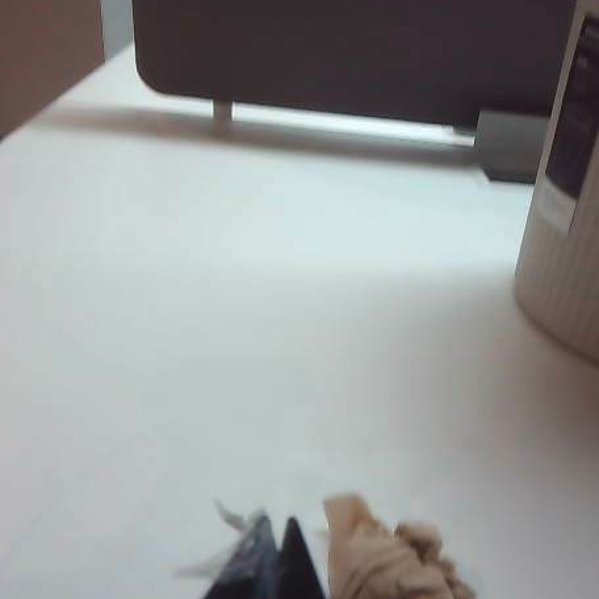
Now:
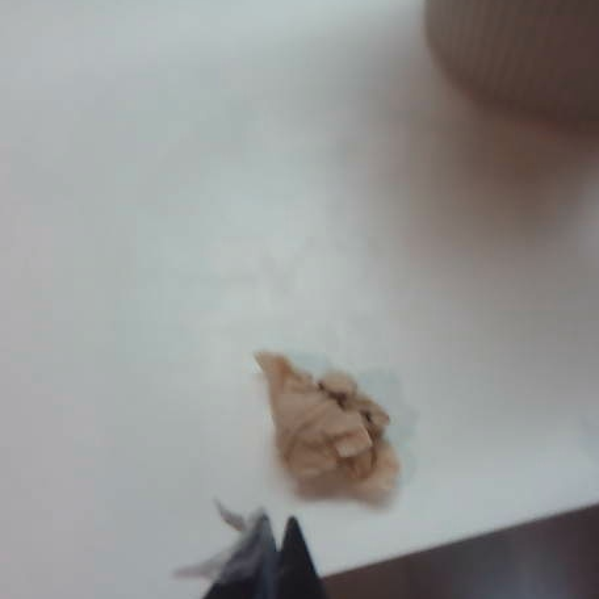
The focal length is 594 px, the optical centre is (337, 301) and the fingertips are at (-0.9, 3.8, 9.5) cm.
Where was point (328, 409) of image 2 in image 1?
[407, 556]
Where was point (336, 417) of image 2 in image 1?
[415, 568]
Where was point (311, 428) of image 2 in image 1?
[385, 574]
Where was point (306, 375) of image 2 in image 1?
[383, 522]
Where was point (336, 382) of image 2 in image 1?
[420, 527]
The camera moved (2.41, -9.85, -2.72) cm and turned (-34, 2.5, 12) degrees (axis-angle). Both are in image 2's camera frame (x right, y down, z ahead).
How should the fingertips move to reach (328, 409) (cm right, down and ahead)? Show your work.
Match in image 1: (407, 556)
Lens distortion: small
Without the rotation = (407, 556) rotated by (34, -2.5, -12) degrees = (389, 174)
Shift in y = 174 - 409 = -235 px
Pixels from centre = 174 - 301 = -127 px
Depth = (focal length * move down - pixels from centre * move ahead) / shift = (594 * (-9.85) - (-127) * (-2.72)) / (-235) = (-5850.9 - 345.44) / (-235) = -6196.34 / (-235) = 26.4 cm
Right of the camera = (x - centre x) * depth / focal length = (328 - 337) * 26.4 / 594 = -0.4 cm
Down from the camera = (y - centre y) * depth / focal length = (409 - 301) * 26.4 / 594 = 4.8 cm
Offset = (right, down, depth) - fingertips = (-0.4, 4.8, 26.4) - (-0.9, 3.8, 9.5) = (0.5, 1.0, 16.9) cm
Between the fingers? no
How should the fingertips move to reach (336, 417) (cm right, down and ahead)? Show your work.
Match in image 1: (415, 568)
Lens distortion: small
Without the rotation = (415, 568) rotated by (34, -2.5, -12) degrees = (398, 183)
Shift in y = 183 - 417 = -234 px
Pixels from centre = 183 - 301 = -118 px
Depth = (focal length * move down - pixels from centre * move ahead) / shift = (594 * (-9.85) - (-118) * (-2.72)) / (-234) = (-5850.9 - 320.96) / (-234) = -6171.86 / (-234) = 26.4 cm
Right of the camera = (x - centre x) * depth / focal length = (336 - 337) * 26.4 / 594 = 0.0 cm
Down from the camera = (y - centre y) * depth / focal length = (417 - 301) * 26.4 / 594 = 5.2 cm
Offset = (right, down, depth) - fingertips = (0.0, 5.2, 26.4) - (-0.9, 3.8, 9.5) = (0.9, 1.4, 16.9) cm
Between the fingers? no
